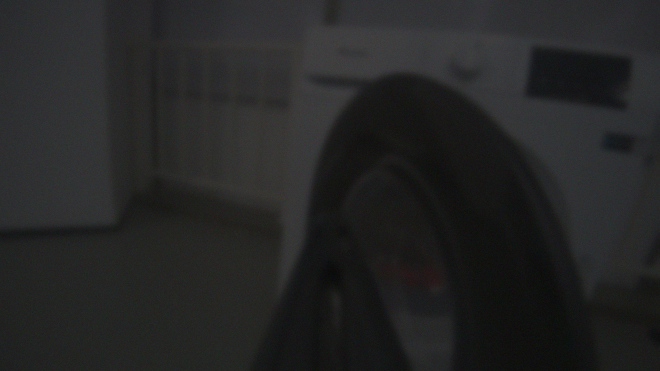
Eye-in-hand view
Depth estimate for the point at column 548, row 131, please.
39.1 centimetres
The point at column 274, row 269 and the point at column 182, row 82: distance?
118.9 centimetres
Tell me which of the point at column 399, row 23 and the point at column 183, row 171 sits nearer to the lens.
the point at column 399, row 23
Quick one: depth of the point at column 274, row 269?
116.5 centimetres
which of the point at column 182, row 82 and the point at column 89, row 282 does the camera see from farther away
the point at column 182, row 82
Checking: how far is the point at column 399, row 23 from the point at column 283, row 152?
85.8 centimetres
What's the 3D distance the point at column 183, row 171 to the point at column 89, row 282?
78.4 centimetres
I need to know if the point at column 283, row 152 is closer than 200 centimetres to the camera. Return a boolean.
true
